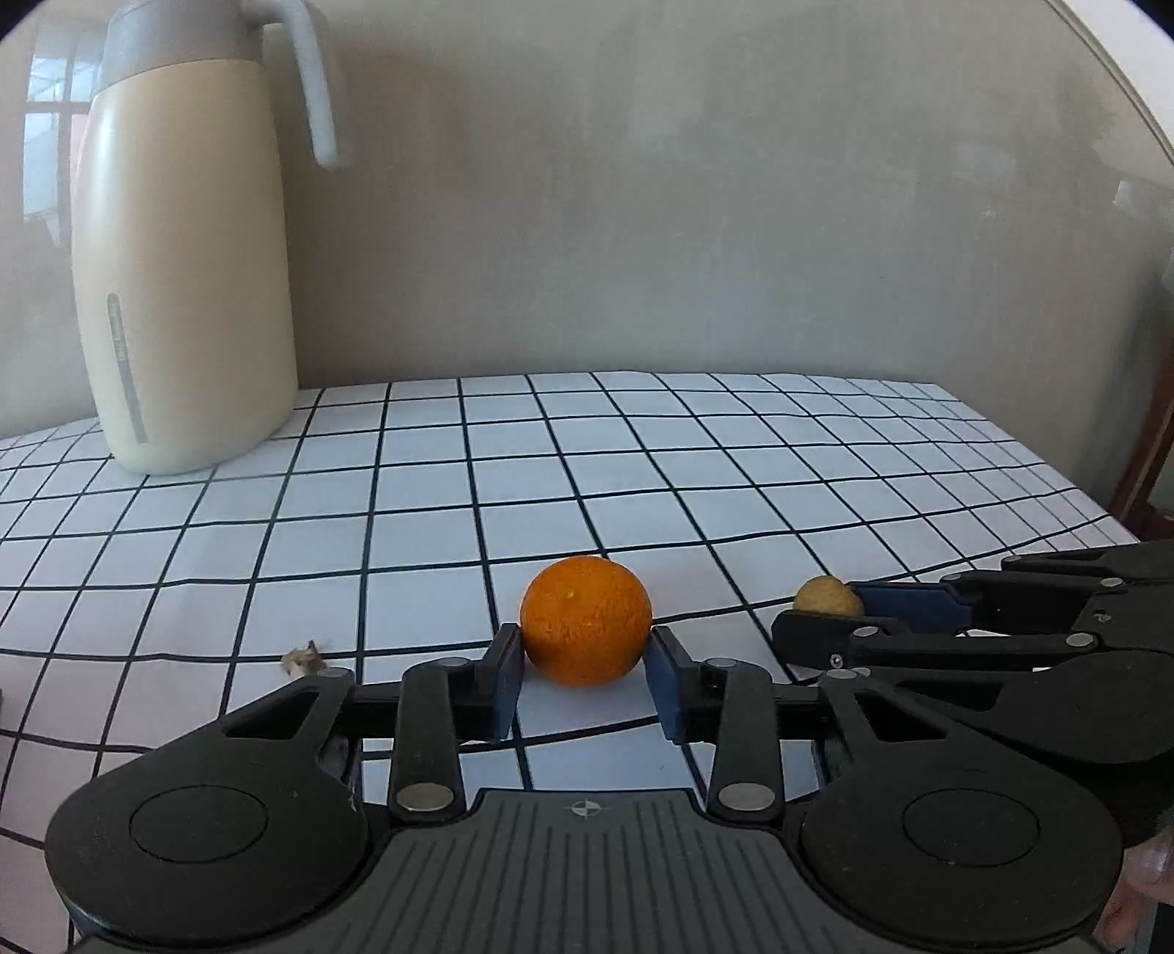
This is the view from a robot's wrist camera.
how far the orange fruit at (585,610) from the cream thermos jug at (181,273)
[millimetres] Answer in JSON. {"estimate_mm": 241}
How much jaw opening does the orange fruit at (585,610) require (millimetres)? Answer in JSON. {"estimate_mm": 36}
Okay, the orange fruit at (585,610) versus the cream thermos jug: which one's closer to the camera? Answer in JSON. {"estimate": "orange fruit"}
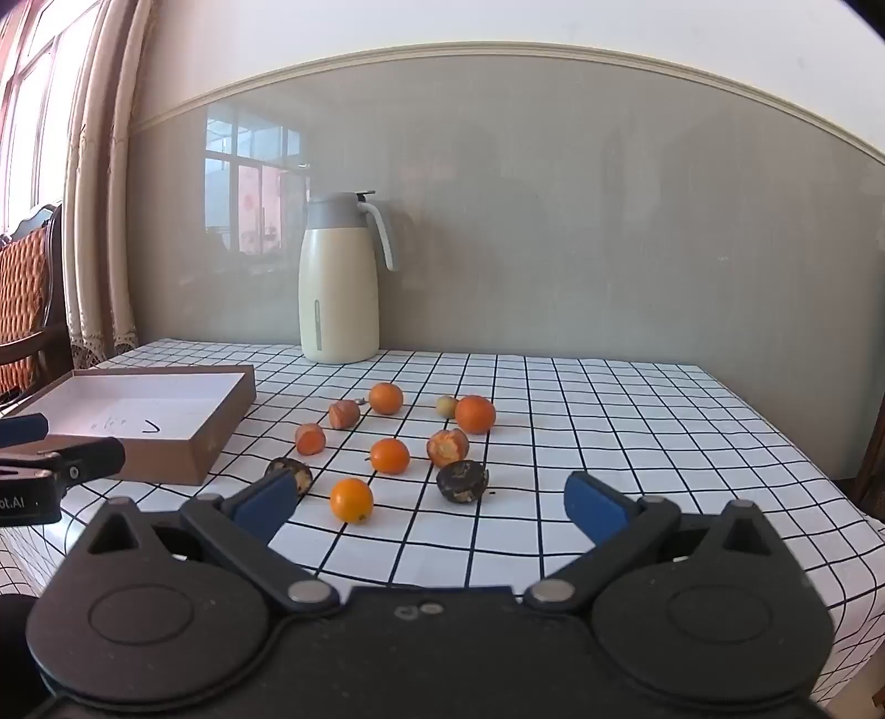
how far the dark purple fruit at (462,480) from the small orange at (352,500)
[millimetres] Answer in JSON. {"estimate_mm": 86}
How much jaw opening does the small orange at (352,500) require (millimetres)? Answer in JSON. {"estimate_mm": 32}
